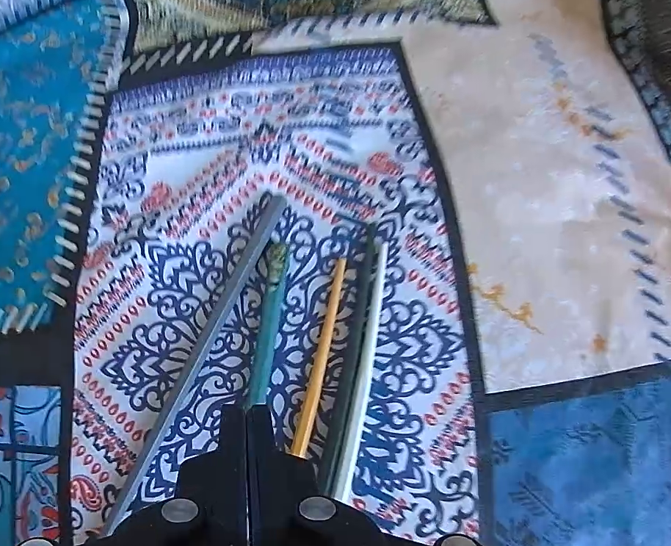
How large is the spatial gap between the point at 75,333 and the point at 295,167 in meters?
0.127

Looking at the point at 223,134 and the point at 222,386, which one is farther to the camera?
the point at 223,134

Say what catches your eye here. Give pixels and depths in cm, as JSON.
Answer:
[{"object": "teal chopstick", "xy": [269, 330], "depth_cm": 17.6}]

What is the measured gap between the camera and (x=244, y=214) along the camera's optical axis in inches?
7.83

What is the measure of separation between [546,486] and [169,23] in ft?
1.092

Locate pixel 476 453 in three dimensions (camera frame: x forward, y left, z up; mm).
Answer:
(159, -57, -67)

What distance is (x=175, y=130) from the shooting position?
8.53 inches

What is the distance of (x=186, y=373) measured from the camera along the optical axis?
169 millimetres

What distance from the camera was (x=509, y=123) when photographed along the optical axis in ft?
0.707

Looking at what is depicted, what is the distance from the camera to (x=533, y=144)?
21.1cm

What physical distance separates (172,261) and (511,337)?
148 millimetres

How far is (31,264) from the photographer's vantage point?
191mm

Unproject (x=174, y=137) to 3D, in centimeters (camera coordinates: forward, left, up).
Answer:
(21.5, 8.0, 7.1)

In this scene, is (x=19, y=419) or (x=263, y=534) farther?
(x=19, y=419)

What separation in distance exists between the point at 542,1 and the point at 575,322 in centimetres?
22.6

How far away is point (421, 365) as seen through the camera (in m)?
0.172

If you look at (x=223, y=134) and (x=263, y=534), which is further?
(x=223, y=134)

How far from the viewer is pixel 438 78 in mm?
228
